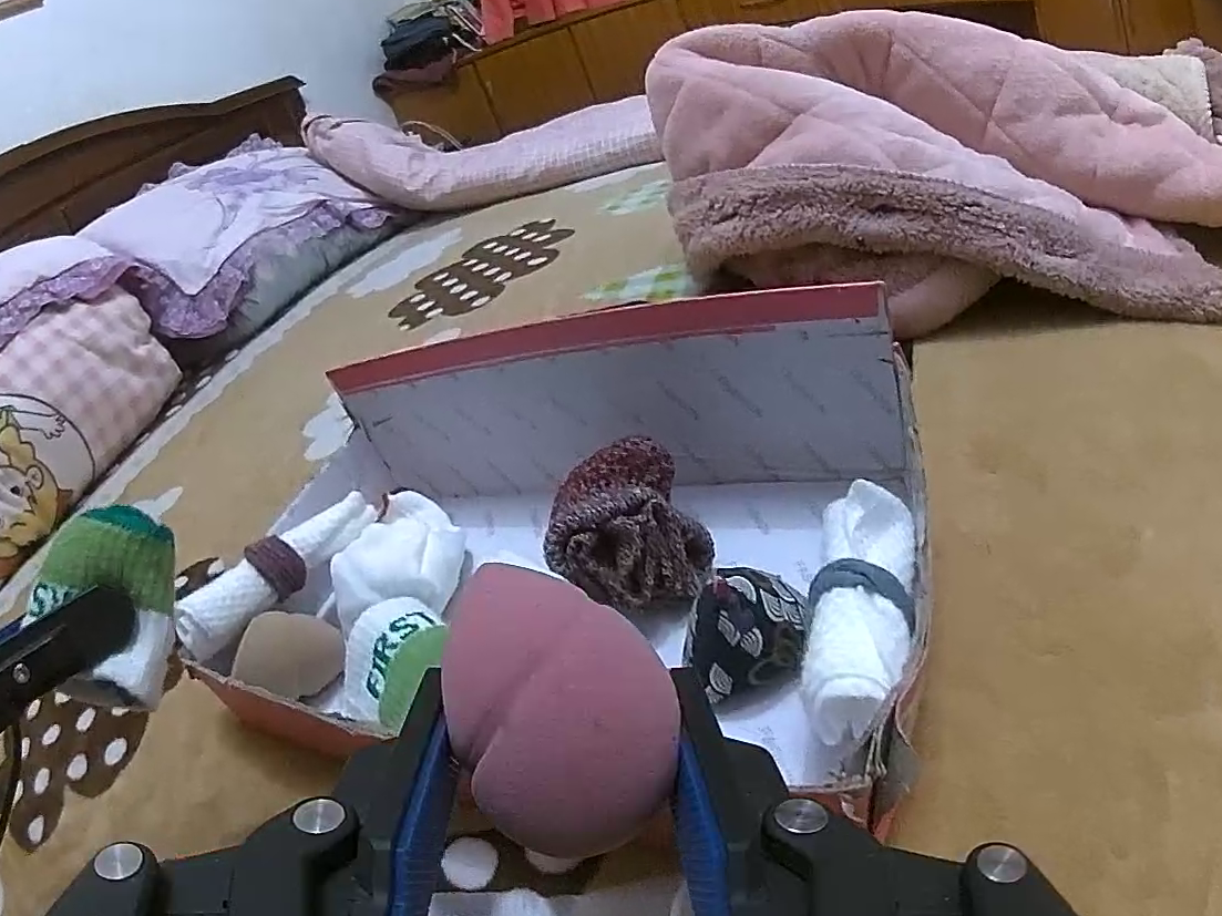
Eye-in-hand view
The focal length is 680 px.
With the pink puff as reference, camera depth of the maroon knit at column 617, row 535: farther.
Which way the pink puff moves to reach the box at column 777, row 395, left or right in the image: right.
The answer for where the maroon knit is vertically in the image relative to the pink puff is up.
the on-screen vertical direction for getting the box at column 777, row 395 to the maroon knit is down
